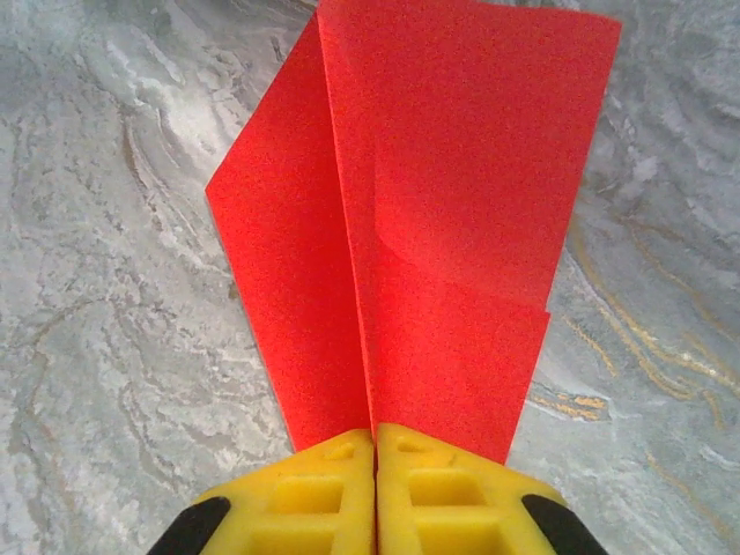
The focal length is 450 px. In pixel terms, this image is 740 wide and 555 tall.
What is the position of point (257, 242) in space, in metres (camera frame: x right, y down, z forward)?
(-0.031, -0.010, 0.122)

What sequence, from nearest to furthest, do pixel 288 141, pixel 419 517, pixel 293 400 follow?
pixel 419 517 < pixel 293 400 < pixel 288 141

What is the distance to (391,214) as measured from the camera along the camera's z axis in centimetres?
12.2

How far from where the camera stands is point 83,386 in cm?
11.2

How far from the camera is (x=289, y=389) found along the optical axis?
0.356 feet

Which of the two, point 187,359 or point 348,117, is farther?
point 348,117

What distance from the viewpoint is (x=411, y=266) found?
0.12 m

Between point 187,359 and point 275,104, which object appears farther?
point 275,104

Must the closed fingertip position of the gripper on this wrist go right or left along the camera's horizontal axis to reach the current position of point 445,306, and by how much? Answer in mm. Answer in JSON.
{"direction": "right", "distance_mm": 17}

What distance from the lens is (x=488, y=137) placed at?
12.9cm

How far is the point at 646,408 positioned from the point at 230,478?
0.323 ft

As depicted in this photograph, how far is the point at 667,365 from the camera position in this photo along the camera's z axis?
0.11m

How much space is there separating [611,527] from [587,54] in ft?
0.43

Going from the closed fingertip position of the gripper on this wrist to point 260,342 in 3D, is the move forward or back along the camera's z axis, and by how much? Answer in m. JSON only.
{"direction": "forward", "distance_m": 0.020}

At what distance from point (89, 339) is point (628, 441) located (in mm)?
135

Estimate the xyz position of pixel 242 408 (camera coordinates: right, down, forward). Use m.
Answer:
(-0.031, 0.032, 0.109)

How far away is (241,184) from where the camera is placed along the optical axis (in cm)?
13.0

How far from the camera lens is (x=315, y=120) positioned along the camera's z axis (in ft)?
0.44

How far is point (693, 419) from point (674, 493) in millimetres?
17

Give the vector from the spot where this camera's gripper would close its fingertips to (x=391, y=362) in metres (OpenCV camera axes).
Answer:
(0.004, -0.015, 0.013)

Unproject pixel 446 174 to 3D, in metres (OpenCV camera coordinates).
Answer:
(0.021, -0.029, 0.125)

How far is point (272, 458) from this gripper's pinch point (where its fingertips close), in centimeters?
2.7

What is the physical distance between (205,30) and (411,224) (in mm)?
102

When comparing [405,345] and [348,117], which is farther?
[348,117]

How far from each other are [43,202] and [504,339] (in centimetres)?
13.5

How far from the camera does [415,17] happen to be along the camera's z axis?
14.6 cm

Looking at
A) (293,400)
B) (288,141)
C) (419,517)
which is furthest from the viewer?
(288,141)
